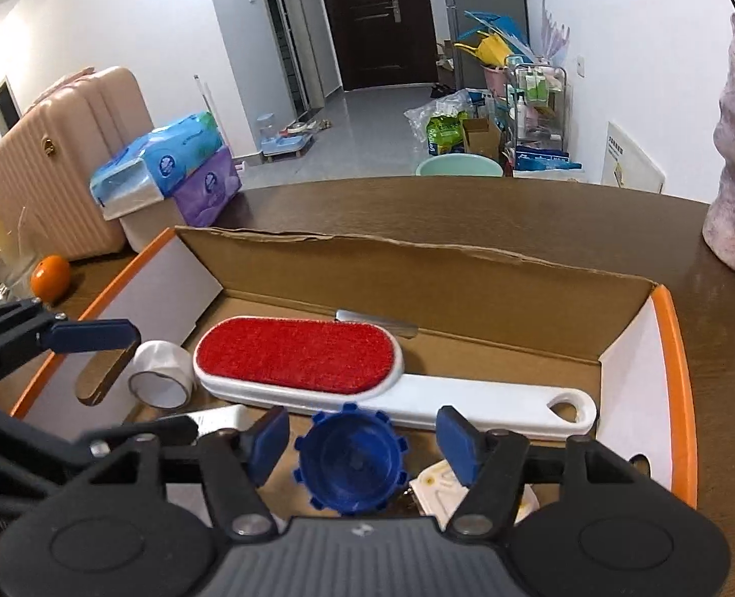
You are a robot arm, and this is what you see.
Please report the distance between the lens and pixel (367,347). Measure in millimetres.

198 mm, roughly.

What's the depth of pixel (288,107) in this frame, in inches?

Maybe 119.3 in.

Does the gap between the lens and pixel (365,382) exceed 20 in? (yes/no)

no

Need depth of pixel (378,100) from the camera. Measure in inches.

Roughly 141.9 in from the viewpoint.

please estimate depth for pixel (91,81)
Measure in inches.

It's roughly 11.6 in from the lens.

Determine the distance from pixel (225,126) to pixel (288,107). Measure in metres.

Close to 0.828 m.

